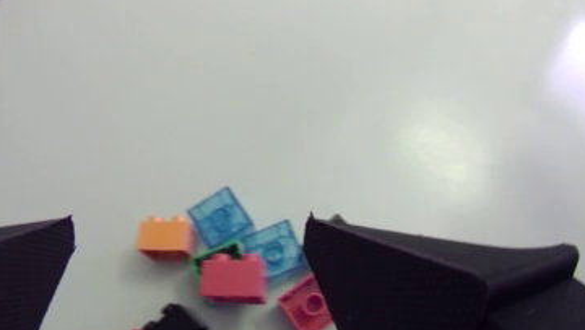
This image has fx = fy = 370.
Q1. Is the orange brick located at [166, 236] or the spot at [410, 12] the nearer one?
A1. Of the orange brick located at [166, 236] and the spot at [410, 12], the camera is closer to the orange brick located at [166, 236].

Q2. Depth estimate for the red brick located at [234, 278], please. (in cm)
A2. Looking through the camera, the red brick located at [234, 278] is about 17.8 centimeters away.

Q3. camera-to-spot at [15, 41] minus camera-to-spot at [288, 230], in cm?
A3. The spot at [15, 41] is farther from the camera than the spot at [288, 230] by 12.1 centimeters.

